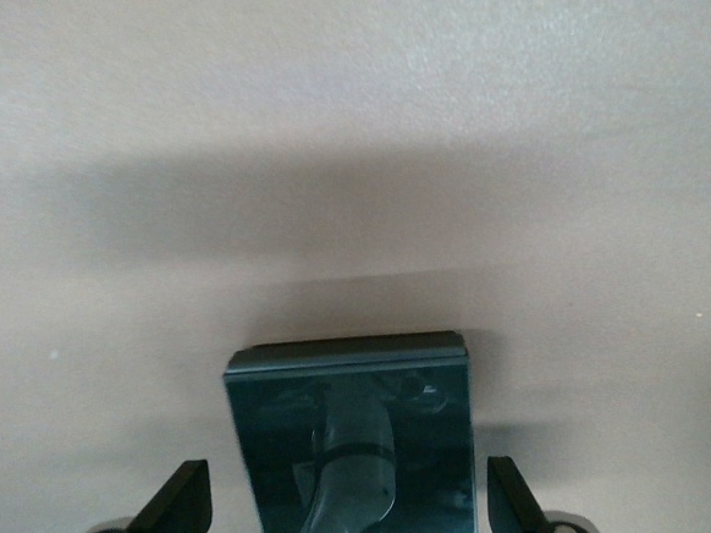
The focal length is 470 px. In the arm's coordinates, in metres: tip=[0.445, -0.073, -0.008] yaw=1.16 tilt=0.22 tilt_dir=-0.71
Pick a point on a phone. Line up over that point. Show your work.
Phone: pixel (352, 465)
Going straight down, the gripper lands at: (349, 467)
Gap right in the image ~ 0.003 m
Gap up in the image ~ 0.016 m
Image right, in the arm's axes = (cos(yaw), sin(yaw)) = (cos(1.16), sin(1.16)) = (0.399, 0.917)
Image up, in the arm's axes = (-sin(yaw), cos(yaw)) = (-0.917, 0.399)
Move = gap right * image right + gap up * image up = 0.003 * (0.399, 0.917) + 0.016 * (-0.917, 0.399) = (-0.013, 0.009) m
Target = tip + move = (0.445, -0.073) + (-0.013, 0.009) = (0.432, -0.064) m
Length of the move = sqrt((-0.013)**2 + 0.009**2) = 0.016 m
Lined up before the move (within 0.02 m)? 0.016 < 0.02, so yes
